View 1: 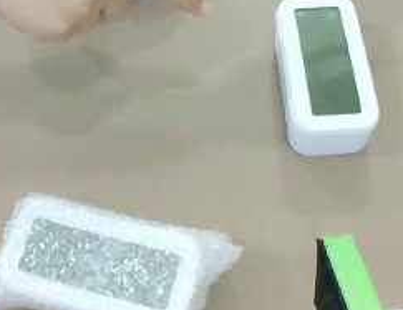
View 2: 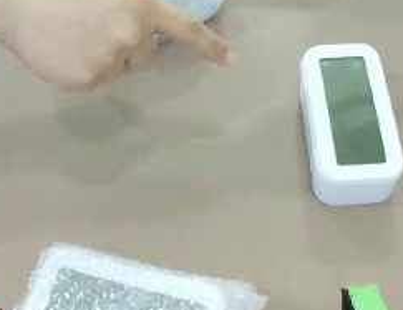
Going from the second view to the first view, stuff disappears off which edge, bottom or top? Top.
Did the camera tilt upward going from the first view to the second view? Yes.
